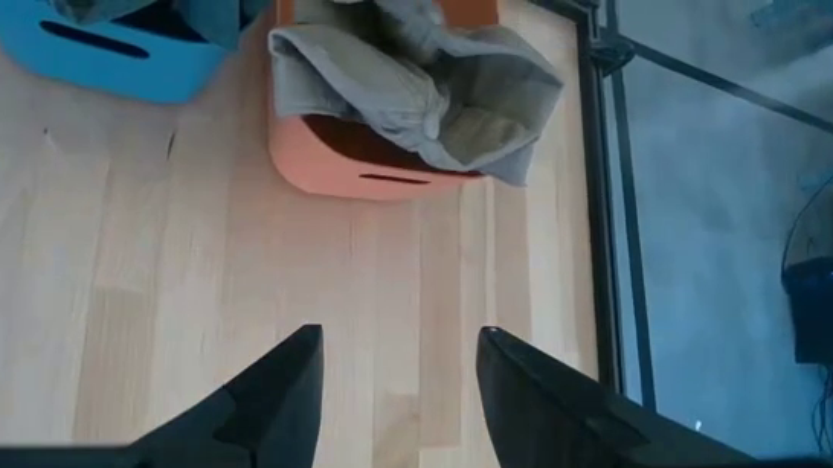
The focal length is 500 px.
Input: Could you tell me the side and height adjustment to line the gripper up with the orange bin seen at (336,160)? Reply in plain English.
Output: That's 26 mm left and 5 mm up.
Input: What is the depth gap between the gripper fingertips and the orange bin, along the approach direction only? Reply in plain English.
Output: Close to 263 mm.
